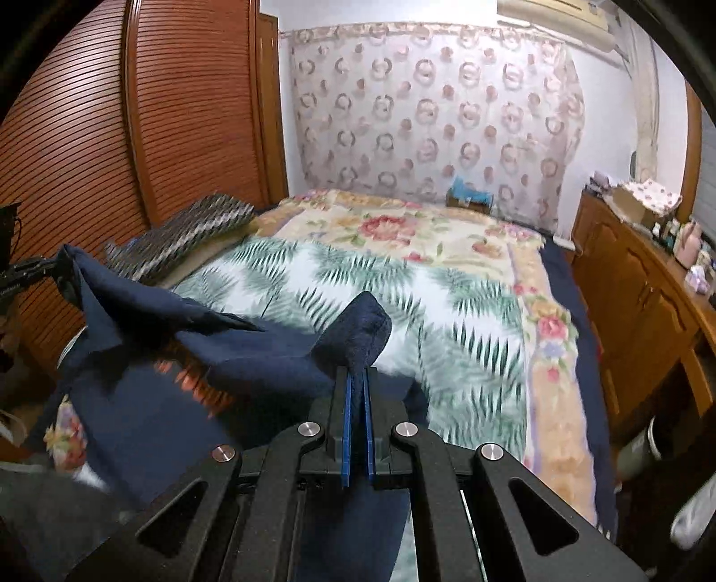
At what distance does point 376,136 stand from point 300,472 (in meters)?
2.328

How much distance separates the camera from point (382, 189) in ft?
7.245

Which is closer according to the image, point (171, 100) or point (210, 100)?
point (171, 100)

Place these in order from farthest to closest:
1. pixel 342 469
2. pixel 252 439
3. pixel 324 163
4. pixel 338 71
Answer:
pixel 324 163 > pixel 338 71 > pixel 252 439 > pixel 342 469

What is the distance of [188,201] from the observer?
36.98 inches

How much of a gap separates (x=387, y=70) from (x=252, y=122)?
1.179m

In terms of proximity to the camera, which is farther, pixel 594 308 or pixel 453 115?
pixel 453 115

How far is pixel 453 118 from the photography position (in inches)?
66.86

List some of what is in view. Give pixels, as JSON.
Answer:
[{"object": "palm-leaf sheet", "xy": [403, 314]}]

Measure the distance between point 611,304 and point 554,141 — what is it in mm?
1182

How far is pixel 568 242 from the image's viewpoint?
5.740 ft

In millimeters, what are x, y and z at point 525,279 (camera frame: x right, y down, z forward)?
(611, -110, 954)

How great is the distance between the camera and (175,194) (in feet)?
2.831

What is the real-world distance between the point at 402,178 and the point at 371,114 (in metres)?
0.573

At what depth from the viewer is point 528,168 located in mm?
1673

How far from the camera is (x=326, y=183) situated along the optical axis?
91.51 inches

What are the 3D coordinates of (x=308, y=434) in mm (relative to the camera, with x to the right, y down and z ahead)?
(-14, 33, 72)

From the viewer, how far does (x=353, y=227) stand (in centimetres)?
120.3
